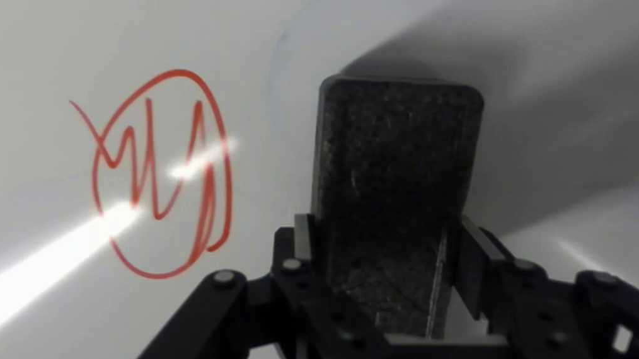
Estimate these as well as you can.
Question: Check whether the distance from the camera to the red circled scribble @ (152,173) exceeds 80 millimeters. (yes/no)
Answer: Yes.

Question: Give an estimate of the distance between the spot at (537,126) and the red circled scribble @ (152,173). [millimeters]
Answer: Approximately 151 millimeters.

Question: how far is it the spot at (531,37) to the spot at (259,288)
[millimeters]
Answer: Approximately 125 millimeters.

